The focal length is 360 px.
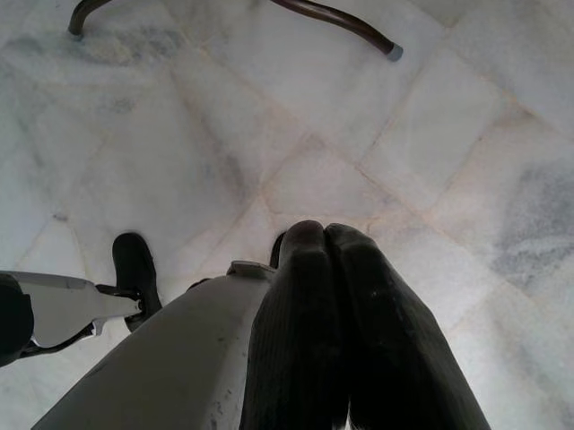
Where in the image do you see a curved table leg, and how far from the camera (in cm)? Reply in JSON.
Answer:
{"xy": [340, 18], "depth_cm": 55.0}

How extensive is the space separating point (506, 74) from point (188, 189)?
1.971 feet

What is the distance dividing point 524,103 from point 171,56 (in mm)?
644

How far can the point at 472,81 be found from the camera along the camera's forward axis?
2.062ft

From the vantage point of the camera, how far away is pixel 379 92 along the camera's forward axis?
64.2cm

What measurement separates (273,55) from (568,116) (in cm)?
52.1

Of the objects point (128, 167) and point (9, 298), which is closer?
point (9, 298)

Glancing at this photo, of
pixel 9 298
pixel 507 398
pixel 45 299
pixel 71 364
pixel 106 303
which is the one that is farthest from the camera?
pixel 71 364

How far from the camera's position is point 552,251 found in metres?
0.603

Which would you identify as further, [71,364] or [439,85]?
[71,364]

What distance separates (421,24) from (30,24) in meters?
0.775

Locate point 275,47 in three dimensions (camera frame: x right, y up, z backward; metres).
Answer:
(-0.021, 0.307, -0.665)

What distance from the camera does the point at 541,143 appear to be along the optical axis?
0.613 metres

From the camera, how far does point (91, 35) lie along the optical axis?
2.349 feet

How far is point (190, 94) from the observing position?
68.1 cm

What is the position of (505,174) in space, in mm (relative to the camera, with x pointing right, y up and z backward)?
(375, 67, -617)

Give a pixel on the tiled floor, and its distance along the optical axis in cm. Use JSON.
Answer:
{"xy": [404, 135], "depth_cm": 63.6}

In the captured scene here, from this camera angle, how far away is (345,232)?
0.282 ft

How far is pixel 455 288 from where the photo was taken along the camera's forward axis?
2.030 feet
